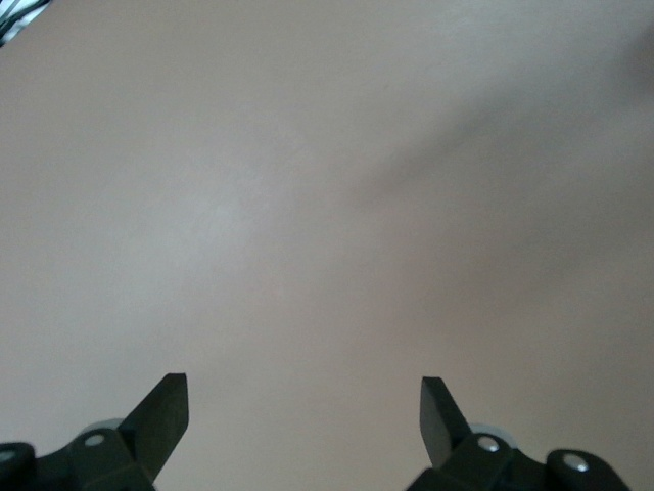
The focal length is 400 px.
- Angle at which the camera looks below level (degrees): 77
